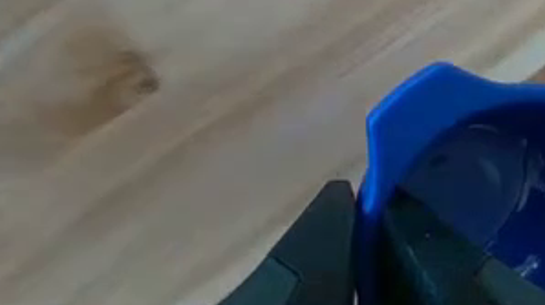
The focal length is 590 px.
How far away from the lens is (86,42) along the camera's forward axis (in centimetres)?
10.6

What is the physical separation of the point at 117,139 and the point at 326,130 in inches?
1.62

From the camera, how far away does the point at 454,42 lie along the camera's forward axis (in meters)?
0.12

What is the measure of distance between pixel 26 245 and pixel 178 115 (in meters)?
0.04

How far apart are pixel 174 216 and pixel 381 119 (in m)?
0.05

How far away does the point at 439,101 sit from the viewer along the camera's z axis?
9.0cm

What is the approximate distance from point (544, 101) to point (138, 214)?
7.7 centimetres

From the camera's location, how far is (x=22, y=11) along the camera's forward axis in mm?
102

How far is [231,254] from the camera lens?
0.12 meters

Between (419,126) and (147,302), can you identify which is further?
(147,302)

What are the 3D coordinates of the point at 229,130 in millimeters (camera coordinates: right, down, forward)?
(-8, -4, 117)

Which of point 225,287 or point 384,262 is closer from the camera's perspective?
point 384,262

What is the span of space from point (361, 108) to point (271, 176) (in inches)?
0.92

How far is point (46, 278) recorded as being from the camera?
0.12 m

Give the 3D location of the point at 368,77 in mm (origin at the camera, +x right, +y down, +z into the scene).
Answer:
(20, -16, 121)

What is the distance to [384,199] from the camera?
3.61 inches

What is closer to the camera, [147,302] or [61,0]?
[61,0]

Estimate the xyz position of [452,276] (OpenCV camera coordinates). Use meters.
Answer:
(0.021, 0.014, 0.069)

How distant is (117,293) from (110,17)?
0.05 metres

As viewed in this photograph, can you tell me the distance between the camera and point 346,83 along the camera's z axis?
12.1cm

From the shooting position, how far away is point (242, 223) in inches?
4.87
